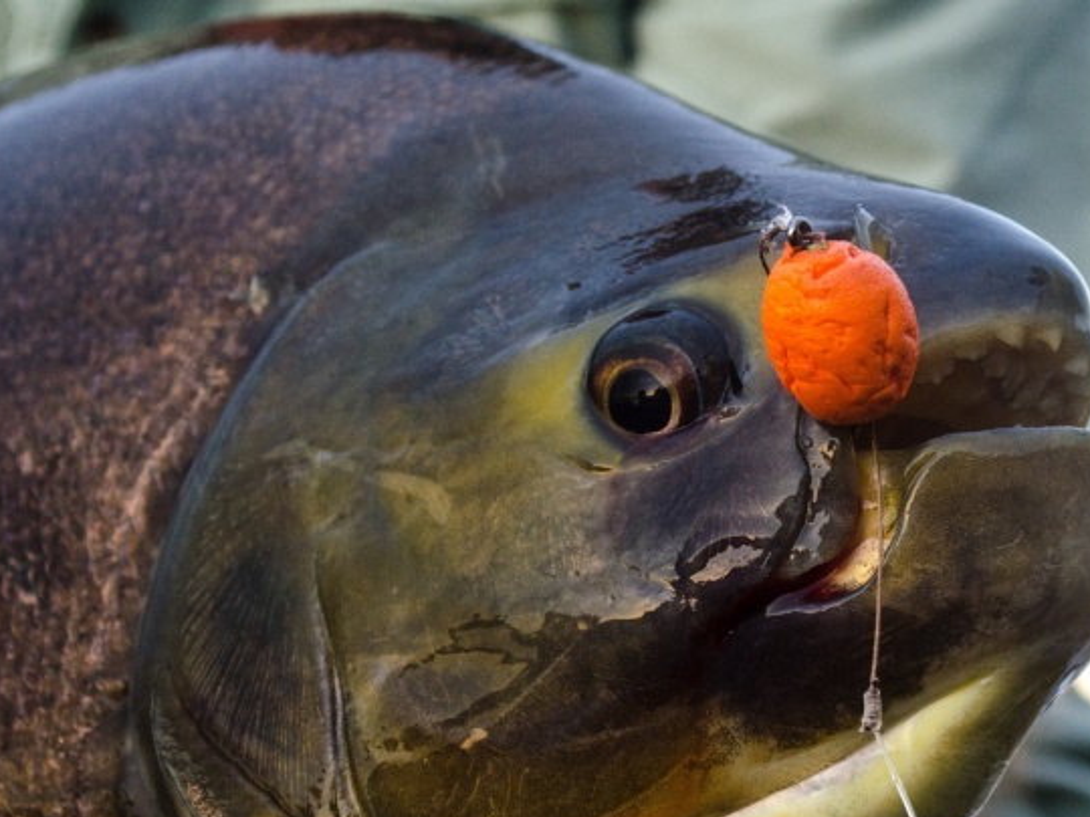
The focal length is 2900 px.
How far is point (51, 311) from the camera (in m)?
0.426
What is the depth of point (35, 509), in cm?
41.8
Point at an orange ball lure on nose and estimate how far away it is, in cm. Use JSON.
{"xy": [836, 325], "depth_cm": 35.4}
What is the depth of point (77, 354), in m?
0.422
